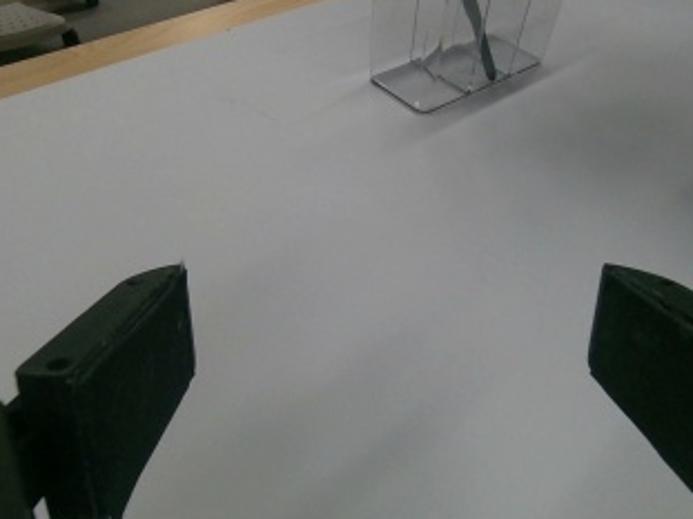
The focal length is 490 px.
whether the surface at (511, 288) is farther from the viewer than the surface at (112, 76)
No.
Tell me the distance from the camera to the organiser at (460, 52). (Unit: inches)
11.7 inches.
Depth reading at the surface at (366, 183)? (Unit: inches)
10.8 inches.
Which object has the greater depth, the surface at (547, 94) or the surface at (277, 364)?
The surface at (547, 94).
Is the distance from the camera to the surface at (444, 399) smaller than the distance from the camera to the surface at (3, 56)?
Yes.
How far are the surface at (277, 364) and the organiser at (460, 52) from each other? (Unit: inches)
8.7 inches.
